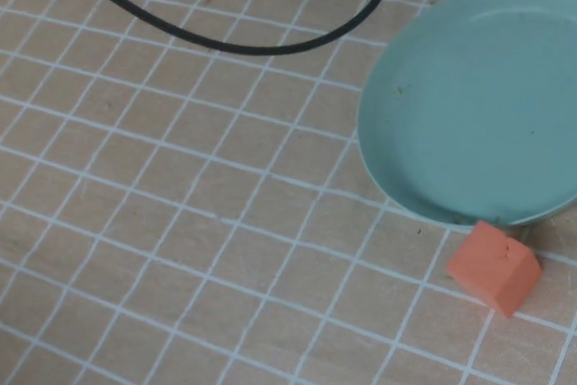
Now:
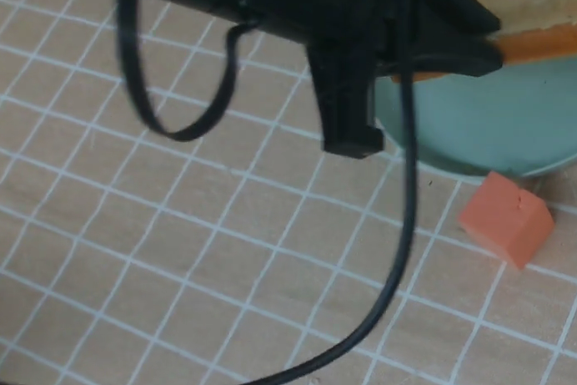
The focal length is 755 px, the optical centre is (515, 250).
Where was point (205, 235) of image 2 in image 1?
[195, 284]
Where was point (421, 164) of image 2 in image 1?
[410, 213]
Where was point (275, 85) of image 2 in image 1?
[267, 135]
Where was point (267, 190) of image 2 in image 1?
[257, 239]
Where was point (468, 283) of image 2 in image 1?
[456, 331]
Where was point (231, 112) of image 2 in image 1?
[223, 161]
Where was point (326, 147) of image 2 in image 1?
moved
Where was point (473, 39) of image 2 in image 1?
moved
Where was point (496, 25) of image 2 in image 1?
moved
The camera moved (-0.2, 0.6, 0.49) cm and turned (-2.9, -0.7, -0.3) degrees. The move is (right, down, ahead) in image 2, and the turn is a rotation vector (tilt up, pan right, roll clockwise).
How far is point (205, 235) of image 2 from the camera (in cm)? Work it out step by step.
Same point in image 1: (195, 284)
Lens distortion: small
With the camera's turn undone = (195, 284) rotated by (2.9, 0.7, 0.3) degrees = (206, 244)
Shift in y = 244 - 235 = 9 px, too small to triangulate
Depth: about 49.1 cm
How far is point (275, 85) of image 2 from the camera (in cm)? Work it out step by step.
Same point in image 1: (267, 135)
Lens distortion: small
With the camera's turn undone = (267, 135) rotated by (2.9, 0.7, 0.3) degrees = (276, 95)
Shift in y = 95 - 85 = 10 px
Pixels from centre = 95 - 250 = -155 px
Depth = (focal length * move down - pixels from centre * move ahead) / shift = (755 * 0.6 - (-155) * 0.49) / 10 = (453 - (-75.95)) / 10 = 528.95 / 10 = 52.9 cm
